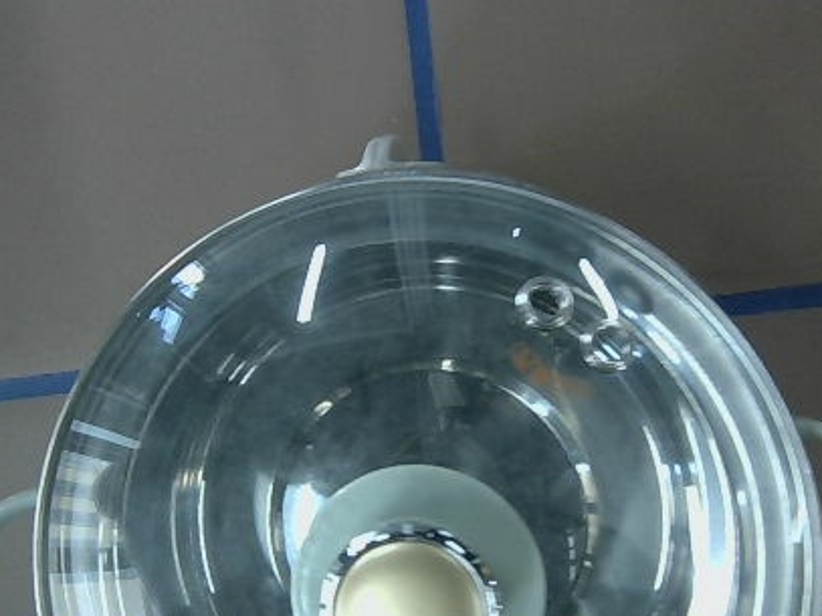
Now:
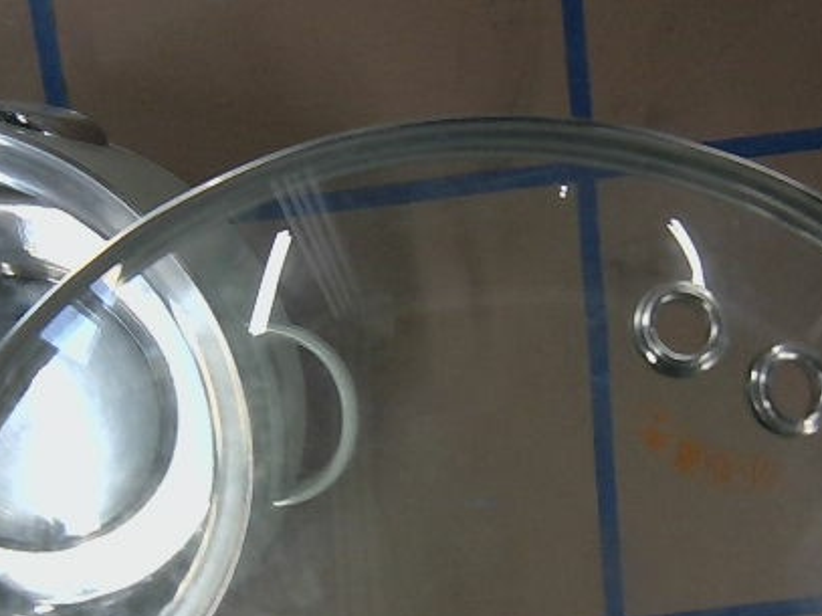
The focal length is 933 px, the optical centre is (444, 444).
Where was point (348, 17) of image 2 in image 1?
[754, 115]
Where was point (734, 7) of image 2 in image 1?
out of view
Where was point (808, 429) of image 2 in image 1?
out of view
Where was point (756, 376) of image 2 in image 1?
out of view
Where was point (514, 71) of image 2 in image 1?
out of view
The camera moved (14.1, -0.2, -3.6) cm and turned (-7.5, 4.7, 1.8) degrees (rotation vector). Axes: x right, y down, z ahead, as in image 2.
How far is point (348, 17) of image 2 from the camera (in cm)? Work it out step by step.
Same point in image 1: (754, 115)
Lens distortion: small
Without the rotation = (754, 115) rotated by (7.5, -4.7, -1.8) degrees = (673, -29)
Shift in x = 673 − 348 = 325 px
Pixels from centre = 673 − 444 = 229 px
Depth = (focal length × move right − pixels from centre × move ahead) / shift = (933 × 14.1 − 229 × (-3.6)) / 325 = (13155.3 − (-824.4)) / 325 = 13979.7 / 325 = 43.0 cm
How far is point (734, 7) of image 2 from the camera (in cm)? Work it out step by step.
Same point in image 1: out of view, so can't triangulate
Estimated depth ≈ 43.0 cm
